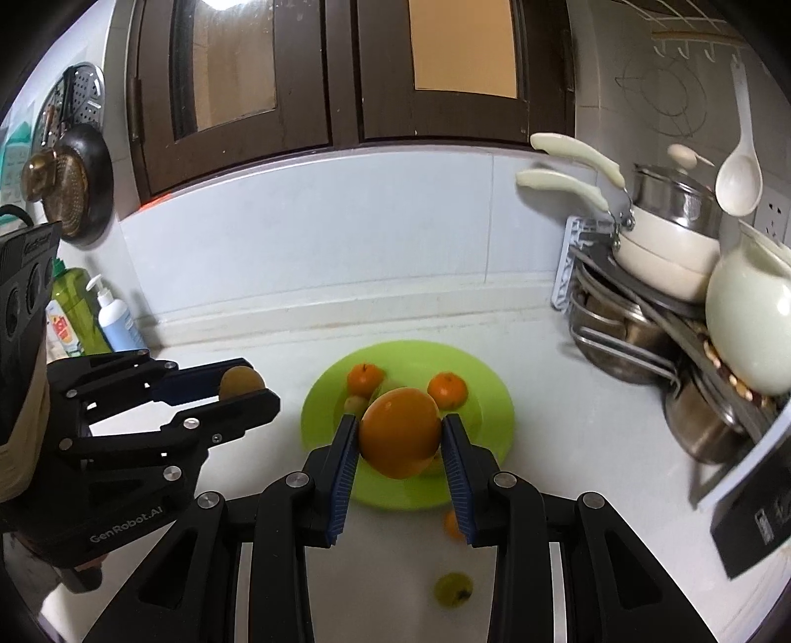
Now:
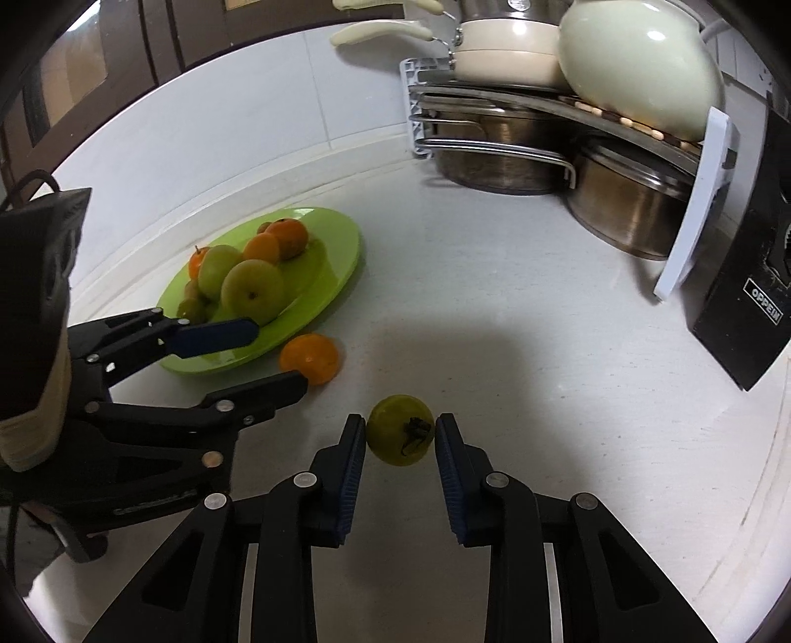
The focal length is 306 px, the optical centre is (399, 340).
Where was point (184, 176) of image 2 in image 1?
[345, 260]
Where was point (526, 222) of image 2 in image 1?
[629, 417]
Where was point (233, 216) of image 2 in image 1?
[381, 315]
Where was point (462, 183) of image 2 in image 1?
[588, 357]
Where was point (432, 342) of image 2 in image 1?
hidden
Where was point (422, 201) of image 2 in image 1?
[556, 372]
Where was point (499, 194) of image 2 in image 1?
[613, 377]
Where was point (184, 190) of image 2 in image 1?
[340, 273]
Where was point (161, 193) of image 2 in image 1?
[316, 266]
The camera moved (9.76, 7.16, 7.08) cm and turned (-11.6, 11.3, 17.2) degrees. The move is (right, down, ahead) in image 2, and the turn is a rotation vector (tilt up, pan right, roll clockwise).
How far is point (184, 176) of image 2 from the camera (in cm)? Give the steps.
In image 1: (345, 260)
Lens distortion: too large to triangulate
Depth ~ 29.6 cm
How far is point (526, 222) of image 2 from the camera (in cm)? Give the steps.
In image 1: (629, 417)
Lens distortion: too large to triangulate
Depth ~ 27.4 cm
